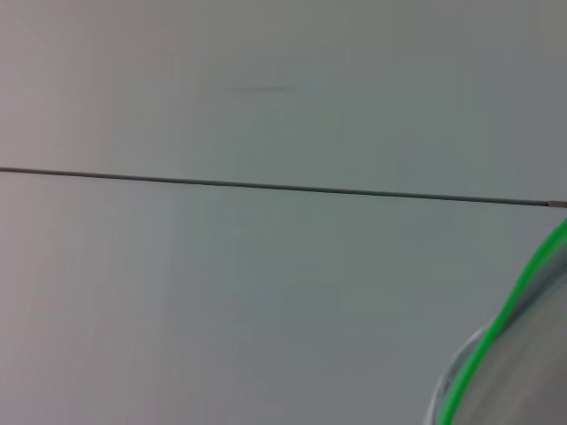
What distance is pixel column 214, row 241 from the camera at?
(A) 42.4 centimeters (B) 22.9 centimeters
(A)
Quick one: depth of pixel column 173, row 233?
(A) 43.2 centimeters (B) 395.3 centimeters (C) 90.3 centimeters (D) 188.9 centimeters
(A)
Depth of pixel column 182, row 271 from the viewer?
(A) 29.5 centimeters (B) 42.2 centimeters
(B)
